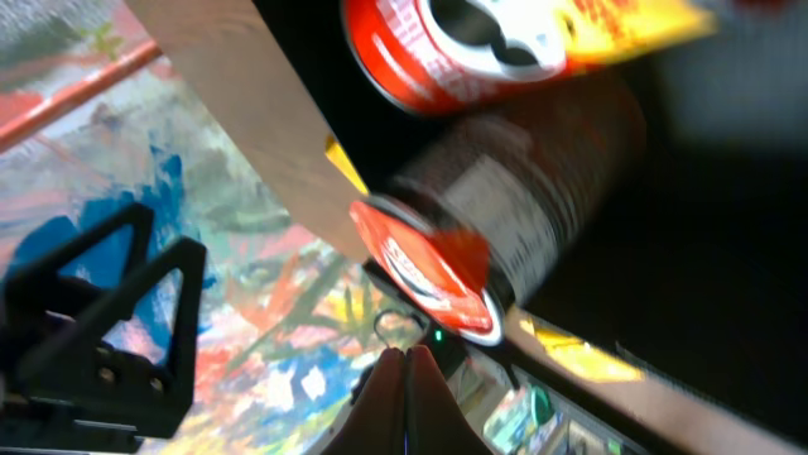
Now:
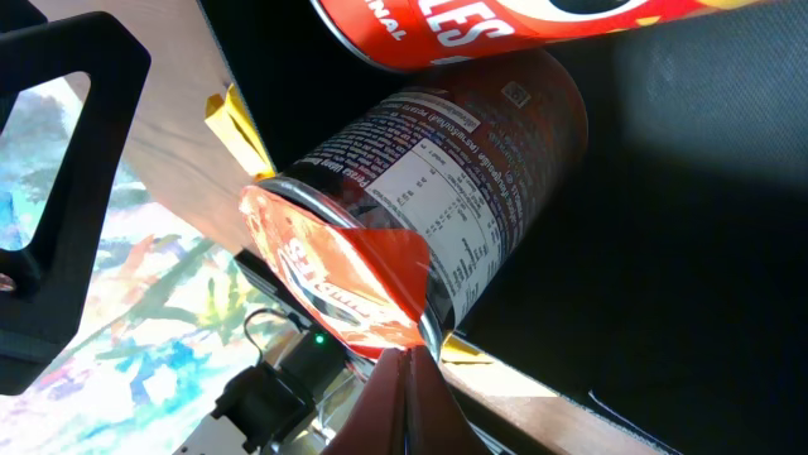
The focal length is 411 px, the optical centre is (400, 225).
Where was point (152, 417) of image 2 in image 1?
[309, 411]
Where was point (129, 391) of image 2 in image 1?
[290, 387]
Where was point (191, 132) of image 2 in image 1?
[317, 165]
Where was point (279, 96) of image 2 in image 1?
[366, 137]
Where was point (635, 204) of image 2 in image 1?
[675, 182]
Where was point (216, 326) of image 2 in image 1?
[355, 332]
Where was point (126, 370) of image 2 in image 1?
[287, 370]
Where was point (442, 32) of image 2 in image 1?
[452, 88]
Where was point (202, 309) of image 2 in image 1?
[343, 316]
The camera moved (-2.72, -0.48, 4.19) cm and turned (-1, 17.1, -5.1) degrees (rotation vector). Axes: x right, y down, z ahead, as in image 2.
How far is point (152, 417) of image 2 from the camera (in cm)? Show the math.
Match in image 1: (309, 411)
Lens distortion: small
Corrected for the turn = (309, 411) rotated by (1, -17.1, 5.1) degrees = (149, 410)
Parallax in y = 410 - 417 = -7 px, too small to triangulate
Depth: about 133.7 cm
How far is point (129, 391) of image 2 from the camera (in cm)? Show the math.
Match in image 1: (290, 387)
Lens distortion: small
Corrected for the turn = (290, 387) rotated by (1, -17.1, 5.1) degrees = (127, 384)
Parallax in y = 384 - 391 = -7 px, too small to triangulate
Depth: about 124.1 cm
